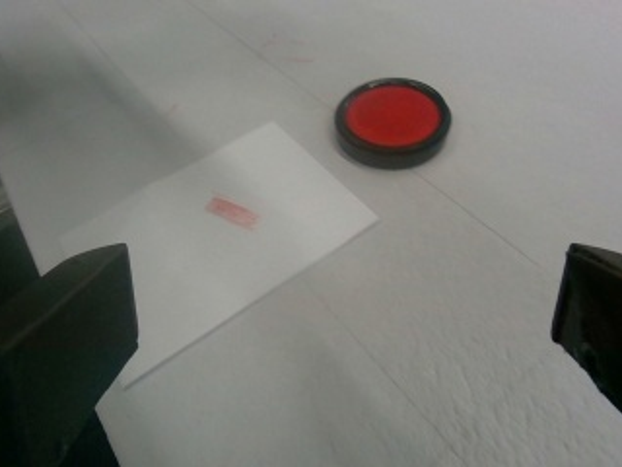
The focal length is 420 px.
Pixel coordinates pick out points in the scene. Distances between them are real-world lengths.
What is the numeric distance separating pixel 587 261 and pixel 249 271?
15.8 centimetres

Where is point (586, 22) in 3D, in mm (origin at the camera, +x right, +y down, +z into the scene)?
(205, -157, 314)

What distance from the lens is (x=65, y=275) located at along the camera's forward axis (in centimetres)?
7.3

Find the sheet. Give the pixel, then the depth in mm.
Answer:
(214,253), 221 mm

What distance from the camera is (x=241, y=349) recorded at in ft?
0.627

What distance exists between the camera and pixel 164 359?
0.627 feet

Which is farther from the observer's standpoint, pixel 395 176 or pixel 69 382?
pixel 395 176

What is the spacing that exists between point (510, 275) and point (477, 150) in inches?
3.26

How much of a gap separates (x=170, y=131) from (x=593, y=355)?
10.39 inches

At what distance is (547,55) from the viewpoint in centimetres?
29.5

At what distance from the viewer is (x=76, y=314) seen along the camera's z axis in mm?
67

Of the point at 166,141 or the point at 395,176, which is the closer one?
the point at 395,176

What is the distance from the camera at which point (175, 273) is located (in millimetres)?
216

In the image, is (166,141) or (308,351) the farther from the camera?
(166,141)

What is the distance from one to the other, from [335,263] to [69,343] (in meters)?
0.156

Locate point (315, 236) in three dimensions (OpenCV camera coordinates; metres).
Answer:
(0.003, 0.002, 0.223)

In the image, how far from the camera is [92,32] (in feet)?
1.182

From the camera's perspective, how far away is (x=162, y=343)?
0.195 metres
